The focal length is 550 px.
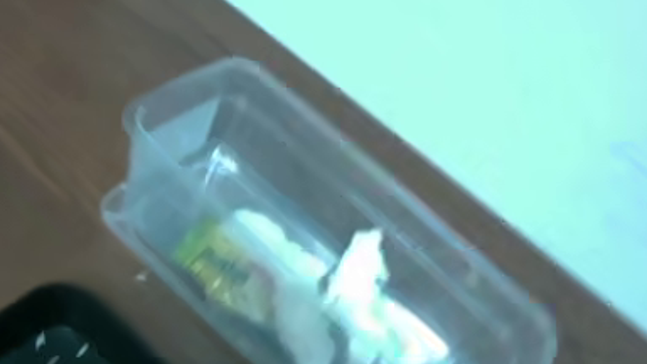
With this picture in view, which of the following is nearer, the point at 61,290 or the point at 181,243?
the point at 61,290

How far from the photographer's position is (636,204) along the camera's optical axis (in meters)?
0.569

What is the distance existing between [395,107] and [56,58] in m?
0.361

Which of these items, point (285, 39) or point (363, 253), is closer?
point (363, 253)

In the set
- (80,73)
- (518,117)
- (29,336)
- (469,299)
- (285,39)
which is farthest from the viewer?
(285,39)

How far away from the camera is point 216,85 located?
0.417 metres

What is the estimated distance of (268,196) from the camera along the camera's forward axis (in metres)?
0.459

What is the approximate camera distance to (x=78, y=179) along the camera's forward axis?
0.421 metres

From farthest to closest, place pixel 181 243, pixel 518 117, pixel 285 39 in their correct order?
pixel 285 39
pixel 518 117
pixel 181 243

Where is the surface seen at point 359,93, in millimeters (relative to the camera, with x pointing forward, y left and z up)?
(661, -41, 103)

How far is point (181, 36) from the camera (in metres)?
0.600

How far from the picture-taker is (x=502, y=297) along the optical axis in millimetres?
404

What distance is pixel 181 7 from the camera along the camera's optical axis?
0.636 meters

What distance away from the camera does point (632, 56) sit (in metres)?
0.515

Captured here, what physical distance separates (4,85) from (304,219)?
0.275 m

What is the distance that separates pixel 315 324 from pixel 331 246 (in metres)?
0.106

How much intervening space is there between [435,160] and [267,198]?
0.268 metres

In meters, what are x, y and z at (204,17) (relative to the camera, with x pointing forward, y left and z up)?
(0.644, 0.139, 0.189)

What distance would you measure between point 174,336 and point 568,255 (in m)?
0.460

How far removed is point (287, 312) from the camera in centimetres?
35.2

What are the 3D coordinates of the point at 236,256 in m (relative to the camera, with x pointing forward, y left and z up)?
(0.349, 0.056, -0.049)

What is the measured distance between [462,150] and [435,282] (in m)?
0.245
